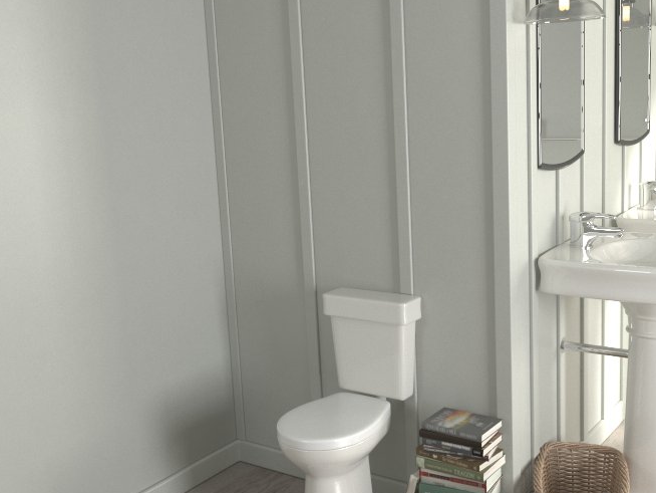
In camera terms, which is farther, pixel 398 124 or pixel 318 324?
pixel 318 324

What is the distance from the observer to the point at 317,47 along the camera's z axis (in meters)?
3.03

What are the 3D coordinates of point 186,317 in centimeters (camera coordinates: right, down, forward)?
(-53, 27, 330)

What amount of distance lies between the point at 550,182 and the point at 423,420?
2.99ft

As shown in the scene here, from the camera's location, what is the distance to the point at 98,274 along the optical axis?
2.93m

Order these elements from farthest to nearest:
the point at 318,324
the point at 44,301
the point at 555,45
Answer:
the point at 318,324 > the point at 555,45 > the point at 44,301

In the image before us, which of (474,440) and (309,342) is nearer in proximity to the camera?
(474,440)

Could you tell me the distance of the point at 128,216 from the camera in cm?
302

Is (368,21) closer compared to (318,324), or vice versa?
(368,21)

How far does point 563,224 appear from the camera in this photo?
3.12 meters

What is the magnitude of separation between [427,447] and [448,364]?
29cm

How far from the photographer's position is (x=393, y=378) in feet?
9.76

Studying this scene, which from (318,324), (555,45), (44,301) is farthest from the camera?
(318,324)

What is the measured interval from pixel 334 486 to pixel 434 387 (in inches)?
19.1

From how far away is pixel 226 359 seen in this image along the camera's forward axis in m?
3.51

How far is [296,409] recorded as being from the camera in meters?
2.96

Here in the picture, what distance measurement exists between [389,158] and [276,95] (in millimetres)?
506

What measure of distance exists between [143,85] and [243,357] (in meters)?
1.14

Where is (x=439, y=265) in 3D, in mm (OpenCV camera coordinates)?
(363, 62, 2922)

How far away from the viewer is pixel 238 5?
3.18m

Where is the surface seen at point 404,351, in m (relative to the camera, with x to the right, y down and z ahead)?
(0.25, 0.35, 2.94)

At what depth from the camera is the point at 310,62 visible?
3056mm

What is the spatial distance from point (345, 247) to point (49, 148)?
1058 millimetres
